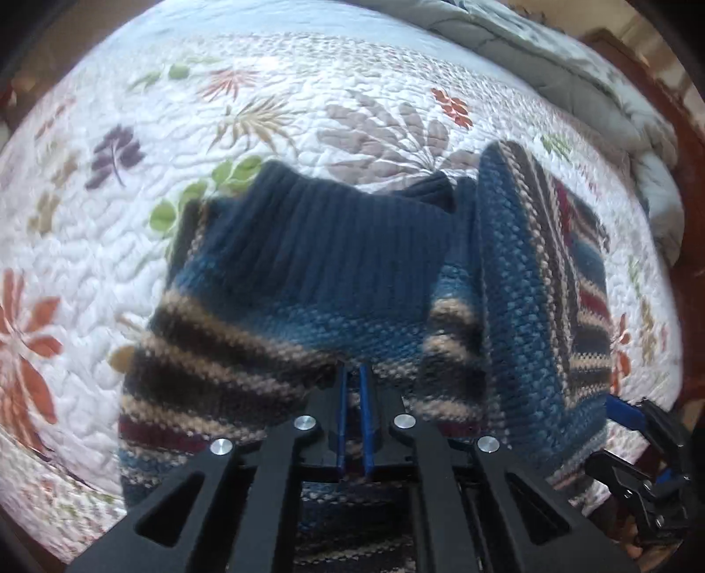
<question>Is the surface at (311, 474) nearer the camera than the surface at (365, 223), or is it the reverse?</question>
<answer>The surface at (311, 474).</answer>
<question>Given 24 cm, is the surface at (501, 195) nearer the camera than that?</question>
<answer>Yep.</answer>
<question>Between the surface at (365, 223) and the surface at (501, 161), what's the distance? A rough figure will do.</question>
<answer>8 cm.</answer>
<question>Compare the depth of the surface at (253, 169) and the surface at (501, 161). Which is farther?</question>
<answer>The surface at (253, 169).</answer>
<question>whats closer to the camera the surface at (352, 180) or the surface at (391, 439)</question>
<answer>The surface at (391, 439).</answer>
